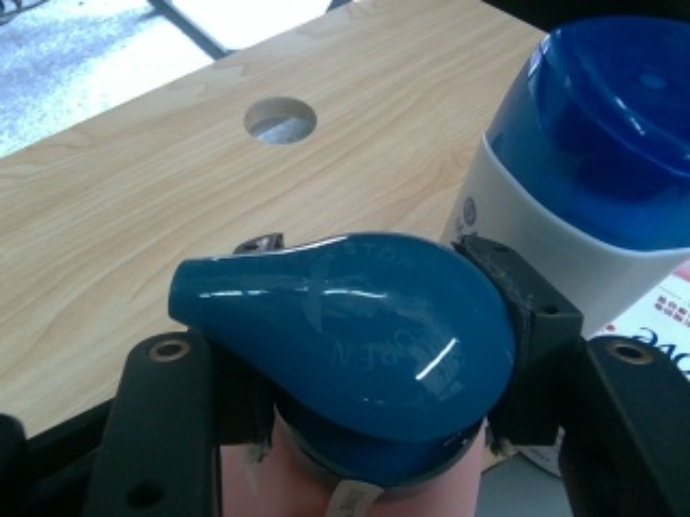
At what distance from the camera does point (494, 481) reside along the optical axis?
197mm

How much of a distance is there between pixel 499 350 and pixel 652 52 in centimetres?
5.8

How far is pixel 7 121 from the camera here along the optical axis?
1167 millimetres

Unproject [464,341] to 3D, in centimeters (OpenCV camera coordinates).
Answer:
(1.8, 1.3, 7.3)

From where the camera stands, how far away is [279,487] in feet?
0.308

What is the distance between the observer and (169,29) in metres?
1.455

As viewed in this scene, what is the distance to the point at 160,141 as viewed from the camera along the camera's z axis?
0.302 m

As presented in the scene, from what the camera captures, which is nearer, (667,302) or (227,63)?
(667,302)

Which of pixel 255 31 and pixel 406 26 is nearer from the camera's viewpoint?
pixel 406 26

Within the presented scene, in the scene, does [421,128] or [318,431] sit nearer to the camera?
[318,431]

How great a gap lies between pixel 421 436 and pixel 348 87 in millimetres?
317

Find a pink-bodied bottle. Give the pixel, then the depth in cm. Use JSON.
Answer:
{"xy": [343, 492], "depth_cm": 8.4}

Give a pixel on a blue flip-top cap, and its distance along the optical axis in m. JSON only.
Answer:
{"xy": [615, 162], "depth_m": 0.077}

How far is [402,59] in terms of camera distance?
373mm

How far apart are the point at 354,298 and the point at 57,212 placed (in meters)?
0.254

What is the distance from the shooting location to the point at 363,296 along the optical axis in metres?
0.075

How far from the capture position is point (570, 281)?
8.1cm

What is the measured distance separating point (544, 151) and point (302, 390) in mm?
62

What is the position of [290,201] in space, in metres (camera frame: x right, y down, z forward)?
(-0.033, -0.034, 0.280)
